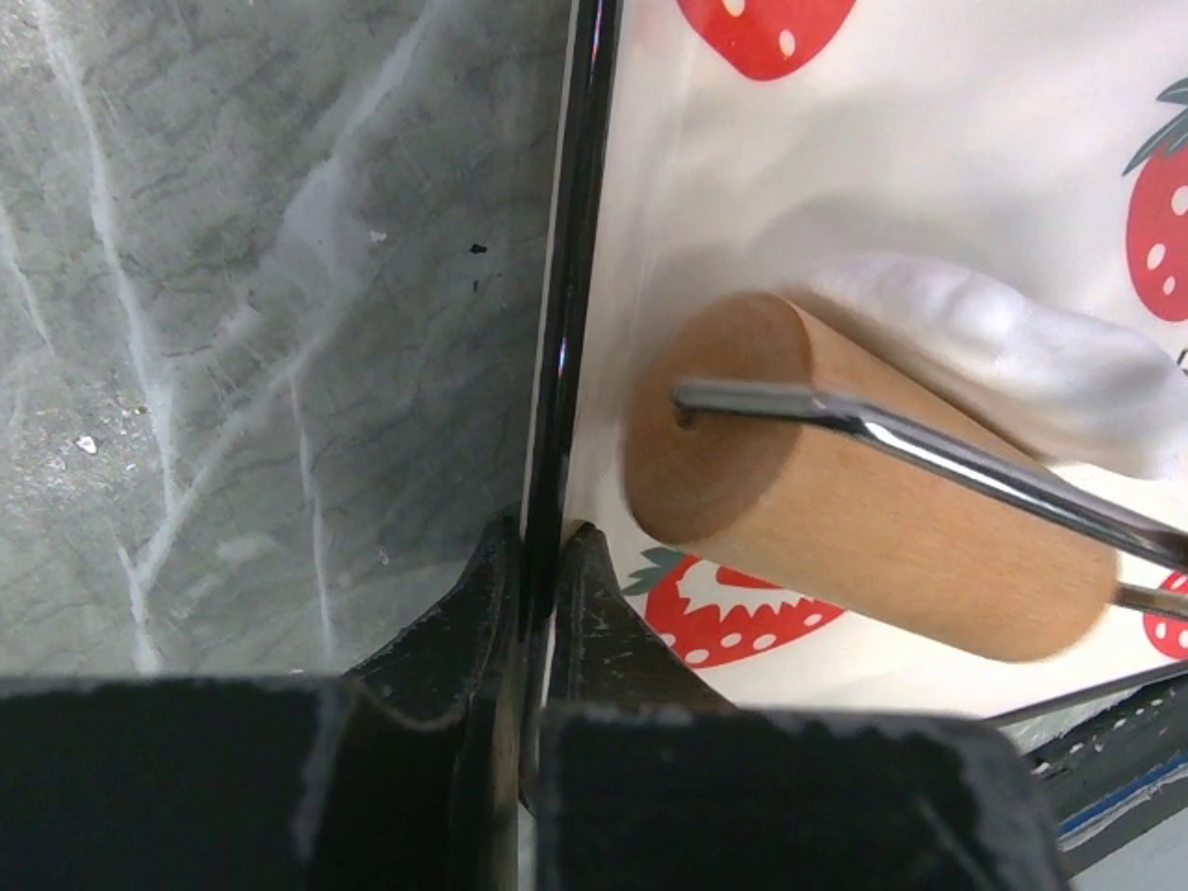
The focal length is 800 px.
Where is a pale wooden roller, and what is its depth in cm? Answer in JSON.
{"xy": [760, 492], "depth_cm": 10.5}
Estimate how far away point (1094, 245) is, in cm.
17.0
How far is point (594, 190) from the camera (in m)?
0.115
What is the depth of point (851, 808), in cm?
3.1
